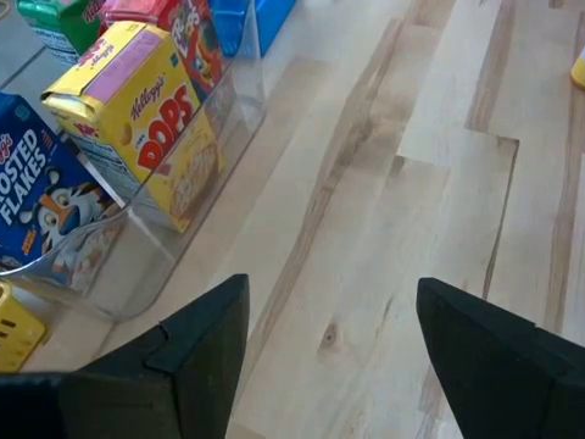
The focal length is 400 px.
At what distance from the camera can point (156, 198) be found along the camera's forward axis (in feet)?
0.846

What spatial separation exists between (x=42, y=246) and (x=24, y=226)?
0.71 inches

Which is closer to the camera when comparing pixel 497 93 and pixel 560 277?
pixel 560 277

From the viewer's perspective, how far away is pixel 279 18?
423 millimetres

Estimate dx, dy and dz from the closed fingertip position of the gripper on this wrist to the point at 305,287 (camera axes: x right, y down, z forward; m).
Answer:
(-0.003, 0.026, 0.159)

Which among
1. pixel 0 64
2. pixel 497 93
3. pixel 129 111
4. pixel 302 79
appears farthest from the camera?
pixel 0 64

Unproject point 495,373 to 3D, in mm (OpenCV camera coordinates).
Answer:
(37, 28, 71)

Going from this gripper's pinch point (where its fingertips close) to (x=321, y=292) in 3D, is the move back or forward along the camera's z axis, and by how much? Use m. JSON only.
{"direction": "forward", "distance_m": 0.155}

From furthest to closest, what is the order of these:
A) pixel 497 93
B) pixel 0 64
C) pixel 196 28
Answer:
1. pixel 0 64
2. pixel 497 93
3. pixel 196 28

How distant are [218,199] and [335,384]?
6.52 inches

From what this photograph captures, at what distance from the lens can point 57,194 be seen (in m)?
0.248

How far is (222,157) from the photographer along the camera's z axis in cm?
31.5

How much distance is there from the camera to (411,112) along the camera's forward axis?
33.8cm

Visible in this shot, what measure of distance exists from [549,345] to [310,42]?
15.75 inches

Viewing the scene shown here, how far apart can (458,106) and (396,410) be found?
24.8 cm

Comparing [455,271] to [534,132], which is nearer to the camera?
[455,271]

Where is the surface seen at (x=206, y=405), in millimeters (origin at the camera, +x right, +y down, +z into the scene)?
(-16, 35, 73)

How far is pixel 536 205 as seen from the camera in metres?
0.276

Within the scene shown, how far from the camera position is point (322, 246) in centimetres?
28.2

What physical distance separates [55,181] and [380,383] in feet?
0.765

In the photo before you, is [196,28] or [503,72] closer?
[196,28]

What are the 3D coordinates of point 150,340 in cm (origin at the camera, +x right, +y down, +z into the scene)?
(-2.5, 2.1, 6.9)

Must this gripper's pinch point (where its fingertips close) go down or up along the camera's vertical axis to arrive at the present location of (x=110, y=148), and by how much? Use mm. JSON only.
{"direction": "up", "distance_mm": 59}

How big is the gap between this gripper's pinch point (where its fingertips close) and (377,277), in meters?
0.163

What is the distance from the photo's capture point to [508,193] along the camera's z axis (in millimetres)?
284

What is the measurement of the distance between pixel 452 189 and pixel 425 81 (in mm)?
121

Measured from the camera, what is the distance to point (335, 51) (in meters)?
0.395
